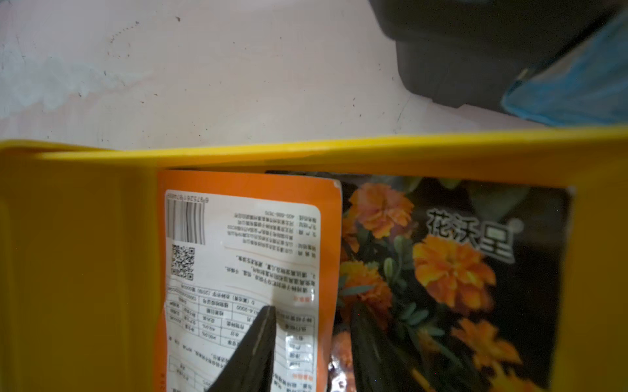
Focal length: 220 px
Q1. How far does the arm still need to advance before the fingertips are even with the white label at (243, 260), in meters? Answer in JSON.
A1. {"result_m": 0.016}

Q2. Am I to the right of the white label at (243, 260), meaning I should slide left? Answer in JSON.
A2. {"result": true}

